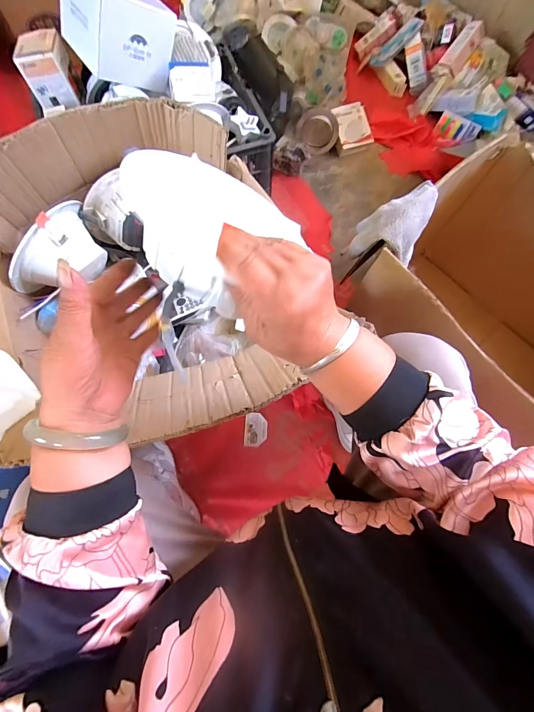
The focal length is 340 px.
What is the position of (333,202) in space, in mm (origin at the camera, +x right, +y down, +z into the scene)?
(209, -485, 1076)

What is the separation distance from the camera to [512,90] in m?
1.179

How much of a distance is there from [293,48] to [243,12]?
18.0 cm

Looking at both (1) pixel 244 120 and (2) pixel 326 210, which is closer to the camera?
(1) pixel 244 120

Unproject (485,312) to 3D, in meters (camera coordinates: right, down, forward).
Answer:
(0.613, -0.122, 0.957)

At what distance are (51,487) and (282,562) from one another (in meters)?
0.188

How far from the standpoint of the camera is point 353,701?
0.166 m

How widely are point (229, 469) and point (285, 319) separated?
0.637m

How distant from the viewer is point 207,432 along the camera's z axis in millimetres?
794

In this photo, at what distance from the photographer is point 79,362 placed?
252mm

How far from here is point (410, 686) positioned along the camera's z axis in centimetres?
15.8

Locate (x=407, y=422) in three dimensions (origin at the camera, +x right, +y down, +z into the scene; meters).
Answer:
(0.115, 0.055, 0.280)

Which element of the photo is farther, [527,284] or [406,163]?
[406,163]

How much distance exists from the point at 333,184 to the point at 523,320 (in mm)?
687

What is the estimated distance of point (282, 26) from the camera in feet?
3.722

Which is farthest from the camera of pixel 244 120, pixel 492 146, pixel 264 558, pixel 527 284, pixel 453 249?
pixel 453 249

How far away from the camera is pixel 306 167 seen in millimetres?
1135

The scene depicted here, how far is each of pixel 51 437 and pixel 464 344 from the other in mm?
532

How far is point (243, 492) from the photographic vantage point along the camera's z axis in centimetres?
79.1

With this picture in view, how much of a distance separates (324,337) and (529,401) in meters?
0.399

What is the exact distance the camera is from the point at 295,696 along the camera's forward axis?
0.180 metres

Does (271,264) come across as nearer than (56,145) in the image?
Yes

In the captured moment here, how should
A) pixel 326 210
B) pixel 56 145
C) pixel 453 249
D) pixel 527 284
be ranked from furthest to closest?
pixel 326 210, pixel 453 249, pixel 527 284, pixel 56 145
